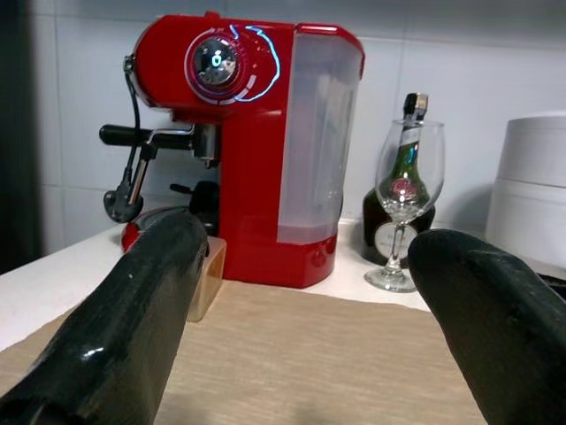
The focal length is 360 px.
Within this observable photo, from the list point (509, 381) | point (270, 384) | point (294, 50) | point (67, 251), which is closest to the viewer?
point (509, 381)

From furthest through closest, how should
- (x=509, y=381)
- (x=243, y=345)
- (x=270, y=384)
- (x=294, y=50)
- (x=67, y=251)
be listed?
(x=67, y=251)
(x=294, y=50)
(x=243, y=345)
(x=270, y=384)
(x=509, y=381)

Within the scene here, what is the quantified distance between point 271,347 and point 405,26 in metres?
0.537

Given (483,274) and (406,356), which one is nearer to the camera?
(483,274)

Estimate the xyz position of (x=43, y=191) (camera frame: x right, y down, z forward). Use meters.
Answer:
(-0.452, -0.031, 0.660)

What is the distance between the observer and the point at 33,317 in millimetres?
294

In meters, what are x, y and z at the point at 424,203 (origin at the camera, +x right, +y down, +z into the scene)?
(0.171, -0.006, 0.436)

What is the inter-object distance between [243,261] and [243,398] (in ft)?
0.632

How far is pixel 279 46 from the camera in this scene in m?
0.360

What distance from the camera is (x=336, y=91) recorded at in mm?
389

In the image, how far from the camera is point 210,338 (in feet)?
0.936

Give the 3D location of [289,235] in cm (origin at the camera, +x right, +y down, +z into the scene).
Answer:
(0.5, 3.1, 40.1)

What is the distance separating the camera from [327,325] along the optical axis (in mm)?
326

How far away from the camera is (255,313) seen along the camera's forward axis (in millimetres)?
335

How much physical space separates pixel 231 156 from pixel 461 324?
1.090 ft

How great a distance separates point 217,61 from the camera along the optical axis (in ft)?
1.171

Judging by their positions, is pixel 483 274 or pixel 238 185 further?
pixel 238 185

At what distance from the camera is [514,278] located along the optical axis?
6.7cm

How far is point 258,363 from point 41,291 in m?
0.234

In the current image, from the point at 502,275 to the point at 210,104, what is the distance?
351 millimetres

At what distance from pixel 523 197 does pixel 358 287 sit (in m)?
0.216

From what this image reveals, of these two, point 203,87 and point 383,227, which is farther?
point 383,227

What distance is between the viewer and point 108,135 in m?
0.482
